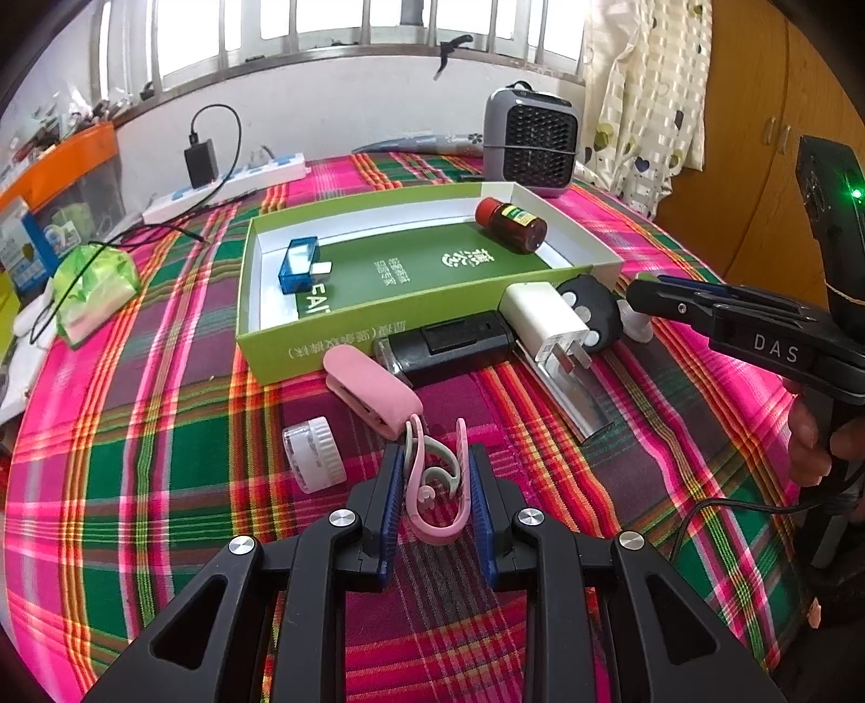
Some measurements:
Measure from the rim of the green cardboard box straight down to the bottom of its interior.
3.4 centimetres
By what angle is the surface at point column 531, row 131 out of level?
84°
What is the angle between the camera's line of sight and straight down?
43°
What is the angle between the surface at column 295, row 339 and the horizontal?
86°
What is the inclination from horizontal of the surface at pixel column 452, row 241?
0°
